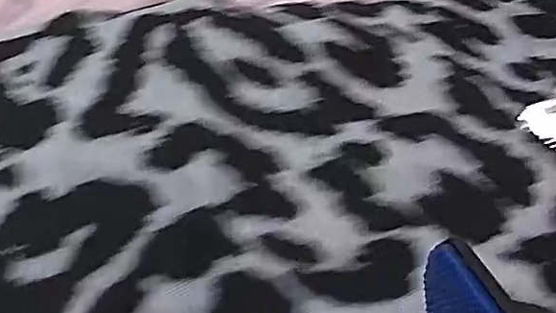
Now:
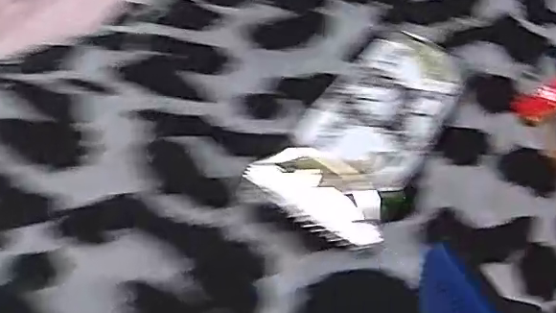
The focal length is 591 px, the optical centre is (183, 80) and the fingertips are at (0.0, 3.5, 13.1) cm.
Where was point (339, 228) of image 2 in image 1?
out of view
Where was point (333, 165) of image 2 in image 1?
out of view
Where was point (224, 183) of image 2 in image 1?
[508, 114]
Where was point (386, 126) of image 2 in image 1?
out of view
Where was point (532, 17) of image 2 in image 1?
out of view
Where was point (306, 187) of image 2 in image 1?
out of view
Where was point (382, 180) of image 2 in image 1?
out of view
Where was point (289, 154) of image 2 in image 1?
[553, 101]
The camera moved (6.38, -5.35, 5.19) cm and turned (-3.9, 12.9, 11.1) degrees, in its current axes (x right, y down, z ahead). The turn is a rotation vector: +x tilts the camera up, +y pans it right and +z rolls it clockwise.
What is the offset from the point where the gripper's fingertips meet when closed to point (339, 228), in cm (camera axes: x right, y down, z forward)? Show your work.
Match in image 1: out of view, so can't triangulate
Estimated depth ≈ 16.3 cm
Right of the camera ≈ 4.5 cm
Down from the camera ≈ 4.3 cm
From the fingertips = (right, down, depth) − fingertips = (4.5, 4.3, 16.3) − (0.0, 3.5, 13.1) = (4.5, 0.8, 3.2) cm
Between the fingers? no
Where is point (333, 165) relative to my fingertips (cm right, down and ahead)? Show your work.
Match in image 1: out of view, so can't triangulate
Estimated depth ≈ 17.3 cm
Right of the camera ≈ 4.5 cm
Down from the camera ≈ 2.6 cm
From the fingertips = (right, down, depth) − fingertips = (4.5, 2.6, 17.3) − (0.0, 3.5, 13.1) = (4.5, -0.9, 4.2) cm
Between the fingers? no
